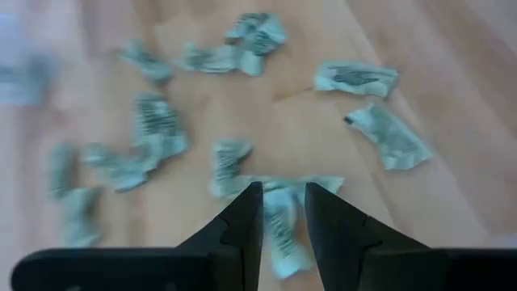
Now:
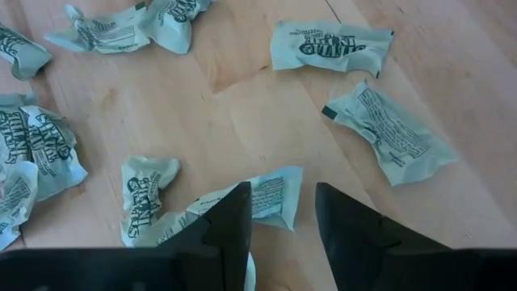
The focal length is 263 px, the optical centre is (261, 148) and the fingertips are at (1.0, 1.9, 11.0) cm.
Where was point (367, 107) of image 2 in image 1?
[375, 119]
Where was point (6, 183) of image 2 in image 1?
[142, 146]
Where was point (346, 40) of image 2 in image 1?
[365, 74]
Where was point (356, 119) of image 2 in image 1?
[366, 126]
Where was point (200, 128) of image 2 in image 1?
[263, 125]
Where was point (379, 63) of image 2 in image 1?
[386, 91]
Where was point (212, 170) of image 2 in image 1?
[269, 152]
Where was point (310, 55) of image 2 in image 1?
[340, 82]
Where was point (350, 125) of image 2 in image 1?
[362, 130]
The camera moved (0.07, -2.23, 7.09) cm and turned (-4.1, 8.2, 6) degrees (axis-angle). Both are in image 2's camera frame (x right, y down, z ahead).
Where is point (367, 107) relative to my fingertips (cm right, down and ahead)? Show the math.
Same point in image 1: (375, 119)
Lens distortion: small
With the camera's turn undone = (375, 119) rotated by (4.1, -8.2, -6) degrees = (329, 92)
Disparity in x = 329 - 367 = -38 px
Pixels from centre = 329 - 261 = 68 px
Depth = (focal length · move right - pixels from centre · move ahead) / disparity = (263 · 0.07 - 68 · 7.09) / (-38) = (18.41 - 482.12) / (-38) = -463.71 / (-38) = 12.2 cm
Right of the camera = (x - centre x) · depth / focal length = (367 - 261) · 12.2 / 263 = 4.9 cm
Down from the camera = (y - centre y) · depth / focal length = (107 - 148) · 12.2 / 263 = -1.9 cm
From the fingertips = (right, down, depth) - fingertips = (4.9, -1.9, 12.2) - (1.0, 1.9, 11.0) = (3.9, -3.8, 1.2) cm
Would the fingertips close on that exact spot? no
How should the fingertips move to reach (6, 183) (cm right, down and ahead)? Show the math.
Same point in image 1: (142, 146)
Lens distortion: small
With the camera's turn undone = (142, 146) rotated by (4.1, -8.2, -6) degrees = (92, 142)
Disparity in x = 92 - 6 = 86 px
Pixels from centre = 92 - 261 = -169 px
Depth = (focal length · move right - pixels from centre · move ahead) / disparity = (263 · 0.07 - (-169) · 7.09) / 86 = (18.41 - (-1198.21)) / 86 = 1216.62 / 86 = 14.1 cm
Right of the camera = (x - centre x) · depth / focal length = (6 - 261) · 14.1 / 263 = -13.7 cm
Down from the camera = (y - centre y) · depth / focal length = (183 - 148) · 14.1 / 263 = 1.9 cm
From the fingertips = (right, down, depth) - fingertips = (-13.7, 1.9, 14.1) - (1.0, 1.9, 11.0) = (-14.7, 0.0, 3.1) cm
Would the fingertips close on that exact spot? no
